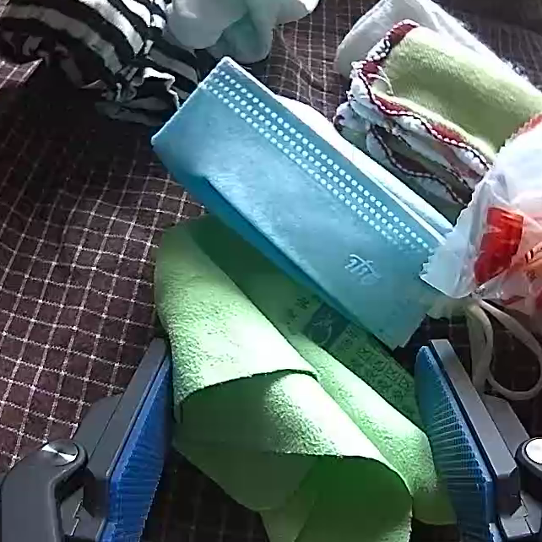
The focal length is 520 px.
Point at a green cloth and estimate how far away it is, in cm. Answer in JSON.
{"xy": [333, 470], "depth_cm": 9.5}
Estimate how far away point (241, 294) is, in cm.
12.1
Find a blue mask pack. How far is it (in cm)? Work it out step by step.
Pixel: (263, 161)
Edges: (186, 100), (436, 300)
Apparent span = sqrt((436 - 186)^2 + (300 - 100)^2) = 320 px
Real span: about 8.2 cm
Distance = focal length * real span / apparent span = 520 * 8.2 / 320 = 13.3 cm
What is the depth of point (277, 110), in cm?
12.8
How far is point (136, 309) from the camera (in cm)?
13.3
